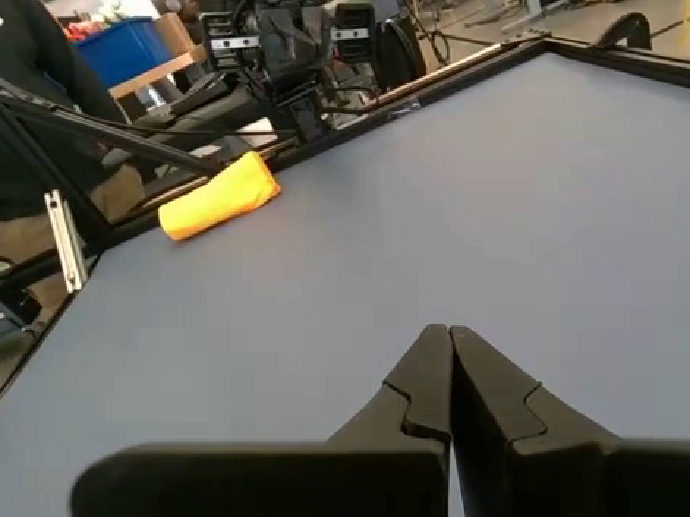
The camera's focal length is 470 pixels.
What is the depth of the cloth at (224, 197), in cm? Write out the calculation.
Real span ≈ 16.0 cm
Edge pixels: (165, 234), (269, 170)
Span in the image = √((269 − 165)² + (234 − 170)²) = 122 px
Distance from the camera = focal length × real span / span in the image = 470 × 16.0 / 122 = 61.6 cm
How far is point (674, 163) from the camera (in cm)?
34.7
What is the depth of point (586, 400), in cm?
22.3
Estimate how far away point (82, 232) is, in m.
0.698
